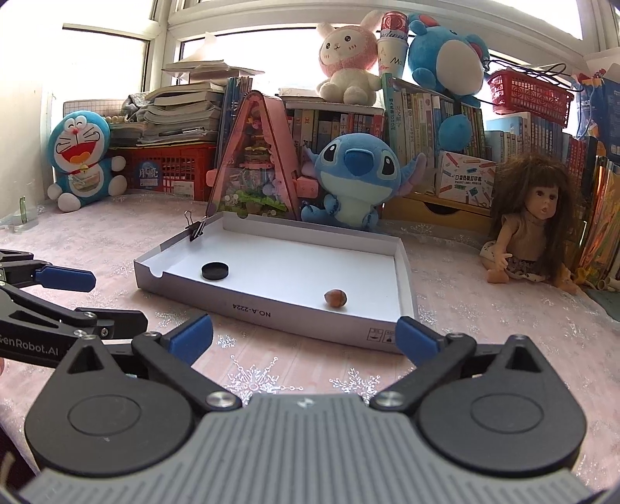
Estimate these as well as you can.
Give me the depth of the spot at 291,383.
The camera is 8.1in from the spot at 291,383.
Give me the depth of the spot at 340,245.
The camera is 17.8in from the spot at 340,245.
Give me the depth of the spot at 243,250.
The camera is 16.4in from the spot at 243,250.
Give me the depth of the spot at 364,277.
The camera is 14.7in from the spot at 364,277.
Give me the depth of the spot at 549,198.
The camera is 14.0in from the spot at 549,198.
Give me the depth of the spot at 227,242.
The camera is 17.2in from the spot at 227,242.
